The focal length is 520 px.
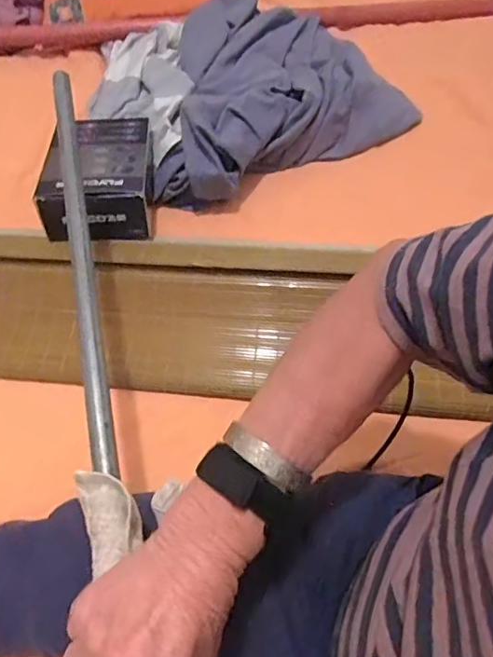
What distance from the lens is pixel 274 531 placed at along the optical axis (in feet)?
1.283

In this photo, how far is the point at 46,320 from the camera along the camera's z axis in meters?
0.630

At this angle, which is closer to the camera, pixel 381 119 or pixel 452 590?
pixel 452 590

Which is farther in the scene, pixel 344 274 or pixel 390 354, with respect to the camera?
pixel 344 274

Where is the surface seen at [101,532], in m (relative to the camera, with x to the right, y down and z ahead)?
(-0.099, 0.138, 0.346)

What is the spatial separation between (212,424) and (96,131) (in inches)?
18.37

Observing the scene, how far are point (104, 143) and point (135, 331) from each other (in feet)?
0.955

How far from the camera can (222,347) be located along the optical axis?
0.601 metres

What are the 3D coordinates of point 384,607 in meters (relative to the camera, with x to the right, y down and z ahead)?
(0.074, 0.151, 0.282)

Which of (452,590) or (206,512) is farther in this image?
(206,512)

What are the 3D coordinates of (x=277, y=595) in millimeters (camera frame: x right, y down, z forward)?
(22, 196, 378)

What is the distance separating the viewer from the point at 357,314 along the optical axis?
329mm

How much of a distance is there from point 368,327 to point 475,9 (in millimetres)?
948

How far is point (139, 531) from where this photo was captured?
0.352 metres

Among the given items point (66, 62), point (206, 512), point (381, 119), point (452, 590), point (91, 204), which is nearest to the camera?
point (452, 590)

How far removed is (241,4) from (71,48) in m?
0.333

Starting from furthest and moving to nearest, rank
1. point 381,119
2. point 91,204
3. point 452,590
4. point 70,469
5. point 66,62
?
point 66,62
point 381,119
point 91,204
point 70,469
point 452,590

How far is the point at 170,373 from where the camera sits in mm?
591

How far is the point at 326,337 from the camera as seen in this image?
33.4cm

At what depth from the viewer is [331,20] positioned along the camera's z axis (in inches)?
39.22

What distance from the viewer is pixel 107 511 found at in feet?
1.152

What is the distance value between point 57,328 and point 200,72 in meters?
0.487

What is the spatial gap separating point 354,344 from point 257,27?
76.4 cm
